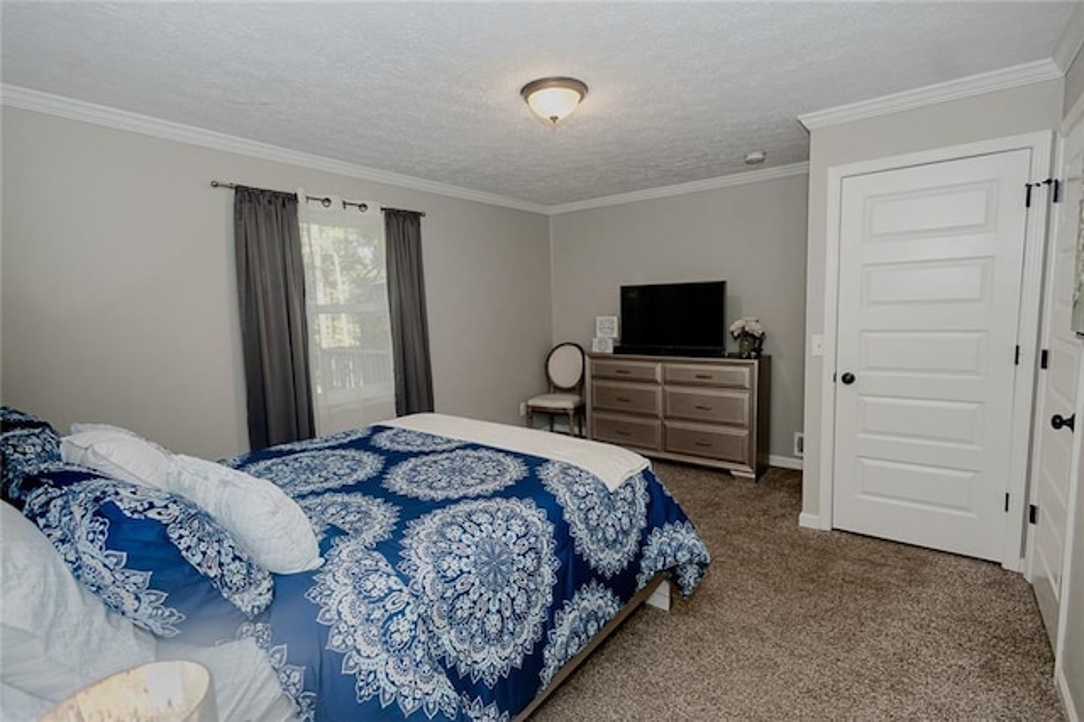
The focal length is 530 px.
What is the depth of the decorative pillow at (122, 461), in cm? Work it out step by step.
Edge pixels: (62, 438), (167, 474)
Real size ~ 33.9 cm
Size in pixels = sqrt((167 - 62)**2 + (474 - 438)**2) = 111 px
Distance = focal length * real size / size in pixels = 530 * 33.9 / 111 = 161.9 cm
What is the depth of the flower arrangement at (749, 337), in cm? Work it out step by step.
Edge pixels: (747, 316), (747, 358)
Real size ~ 33.4 cm
Size in pixels = 358 - 316 = 42 px
Distance = focal length * real size / size in pixels = 530 * 33.4 / 42 = 421.5 cm
